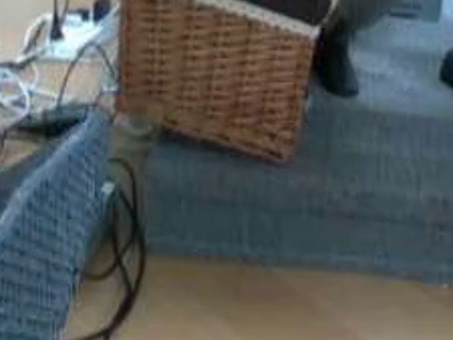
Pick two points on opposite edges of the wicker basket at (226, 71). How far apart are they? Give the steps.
True span ≈ 28.4 cm
Edges: (120, 40), (304, 94)
Span in pixels = √((304 - 120)² + (94 - 40)²) = 192 px
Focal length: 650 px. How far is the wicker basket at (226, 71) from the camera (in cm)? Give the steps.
Distance = focal length · true span / span in pixels = 650 · 28.4 / 192 = 96.1 cm
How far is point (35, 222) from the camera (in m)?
0.091
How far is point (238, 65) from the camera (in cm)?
98.8
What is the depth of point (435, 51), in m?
1.515
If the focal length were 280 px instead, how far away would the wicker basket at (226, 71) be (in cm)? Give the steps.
Distance = focal length · true span / span in pixels = 280 · 28.4 / 192 = 41.4 cm
